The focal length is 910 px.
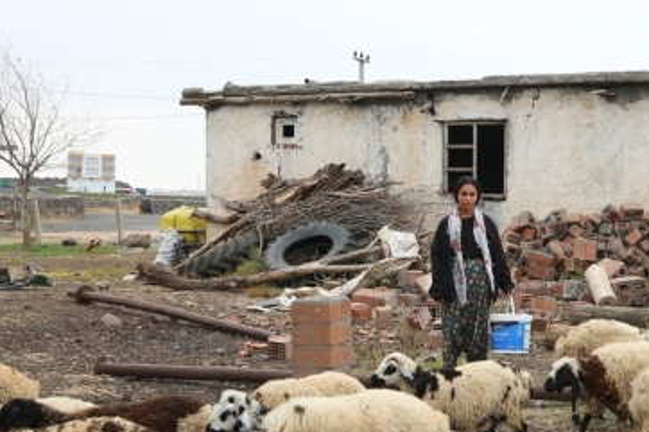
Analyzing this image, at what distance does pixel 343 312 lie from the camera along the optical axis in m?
8.14

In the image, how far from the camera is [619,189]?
16394 mm

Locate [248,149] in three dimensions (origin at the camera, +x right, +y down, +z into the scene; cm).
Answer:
(-159, -139, 1960)

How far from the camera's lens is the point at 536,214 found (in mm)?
17050

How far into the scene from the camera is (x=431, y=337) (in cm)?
984

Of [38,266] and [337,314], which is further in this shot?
[38,266]

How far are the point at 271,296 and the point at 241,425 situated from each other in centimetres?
969

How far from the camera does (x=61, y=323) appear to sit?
11836 mm

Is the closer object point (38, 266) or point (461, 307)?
point (461, 307)

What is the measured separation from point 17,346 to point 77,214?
3688 cm

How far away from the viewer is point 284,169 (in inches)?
761

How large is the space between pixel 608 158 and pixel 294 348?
1031 cm

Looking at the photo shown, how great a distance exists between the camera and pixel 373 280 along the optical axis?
1477cm

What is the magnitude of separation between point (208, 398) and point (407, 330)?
11.5 ft

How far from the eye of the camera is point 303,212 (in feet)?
57.2

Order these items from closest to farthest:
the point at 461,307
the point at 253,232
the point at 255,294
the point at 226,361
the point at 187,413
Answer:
the point at 187,413 < the point at 461,307 < the point at 226,361 < the point at 255,294 < the point at 253,232

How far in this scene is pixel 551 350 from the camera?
32.6 ft

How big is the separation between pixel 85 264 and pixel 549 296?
39.5ft

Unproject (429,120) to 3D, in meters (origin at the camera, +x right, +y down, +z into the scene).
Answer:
(2.06, -1.86, 17.88)

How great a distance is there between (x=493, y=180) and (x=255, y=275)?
18.9 feet

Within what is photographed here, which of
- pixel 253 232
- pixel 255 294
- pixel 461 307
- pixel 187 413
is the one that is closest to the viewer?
pixel 187 413

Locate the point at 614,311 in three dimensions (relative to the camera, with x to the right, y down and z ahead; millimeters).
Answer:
(3412, 1118, 10478)

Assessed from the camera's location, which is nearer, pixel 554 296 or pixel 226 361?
pixel 226 361
